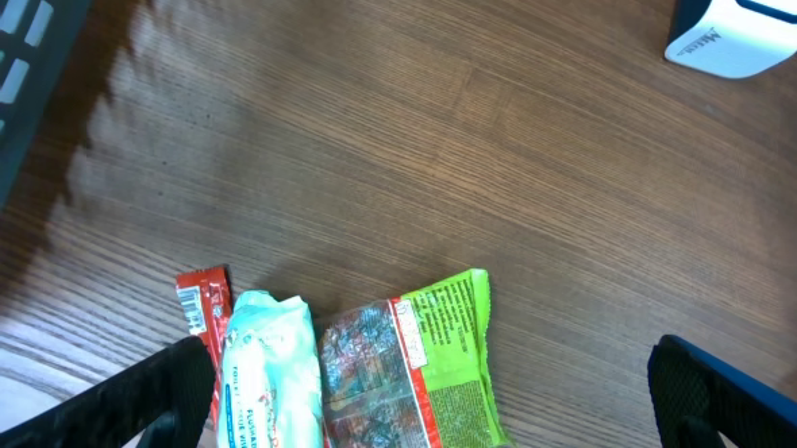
As viewed from the wrist camera, by how much is the white barcode scanner at pixel x=749, y=8 above or below the gripper's line in mm? Tell me briefly. 62 mm up.
How far in the gripper's pointing direction does the white barcode scanner at pixel x=749, y=8 lie beyond the fingertips in mm? Tell me briefly. Looks like 283 mm.
Compared with the jaws, is the white barcode scanner at pixel x=749, y=8 on the left or the right? Tell me briefly. Right, judging by the image.
